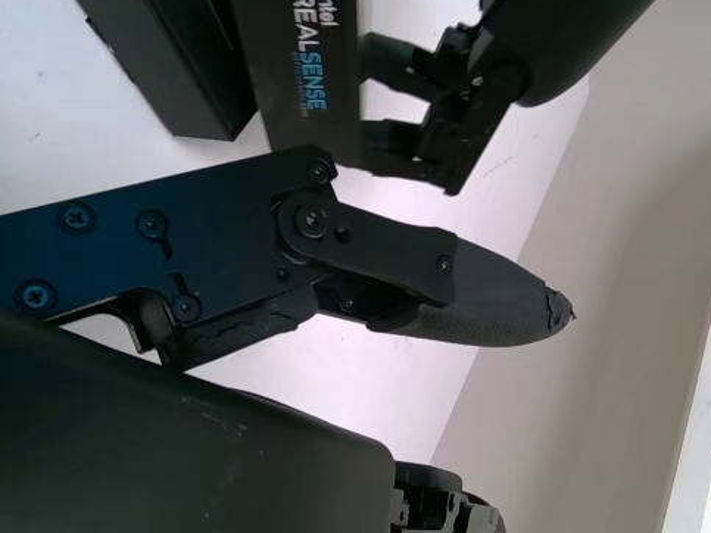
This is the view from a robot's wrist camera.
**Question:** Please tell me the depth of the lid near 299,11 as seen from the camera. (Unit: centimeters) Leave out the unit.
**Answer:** 21.1

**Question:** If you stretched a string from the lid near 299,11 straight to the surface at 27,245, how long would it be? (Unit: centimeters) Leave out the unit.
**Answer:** 16.8

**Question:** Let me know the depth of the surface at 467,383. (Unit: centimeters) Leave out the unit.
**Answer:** 87.0

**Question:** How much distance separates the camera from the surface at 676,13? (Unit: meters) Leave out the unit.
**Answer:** 1.137

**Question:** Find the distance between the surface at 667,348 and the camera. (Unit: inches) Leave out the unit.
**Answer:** 35.4

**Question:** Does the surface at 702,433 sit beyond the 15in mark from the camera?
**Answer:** yes

